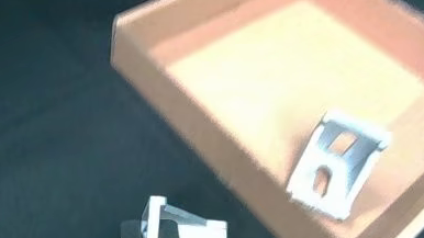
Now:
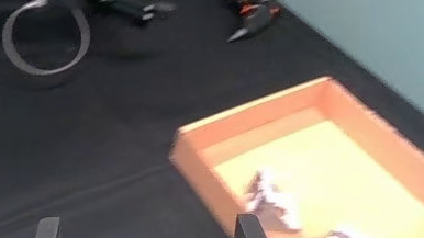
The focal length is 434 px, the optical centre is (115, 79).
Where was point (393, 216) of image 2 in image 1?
[392, 98]
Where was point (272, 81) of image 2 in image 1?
out of view
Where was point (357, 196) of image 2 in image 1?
[346, 80]
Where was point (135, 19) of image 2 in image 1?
out of view
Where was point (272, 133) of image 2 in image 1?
[238, 20]
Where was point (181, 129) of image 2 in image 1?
[118, 23]
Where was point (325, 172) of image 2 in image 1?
[306, 57]
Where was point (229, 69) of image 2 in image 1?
out of view
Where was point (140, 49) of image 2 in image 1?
out of view
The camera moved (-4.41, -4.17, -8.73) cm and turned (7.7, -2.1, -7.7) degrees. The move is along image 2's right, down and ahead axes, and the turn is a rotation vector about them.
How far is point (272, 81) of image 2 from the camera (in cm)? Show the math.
Same point in image 1: out of view, so can't triangulate
Estimated depth ≈ 51.0 cm
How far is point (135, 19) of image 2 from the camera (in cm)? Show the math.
Same point in image 1: out of view, so can't triangulate
Estimated depth ≈ 40.4 cm
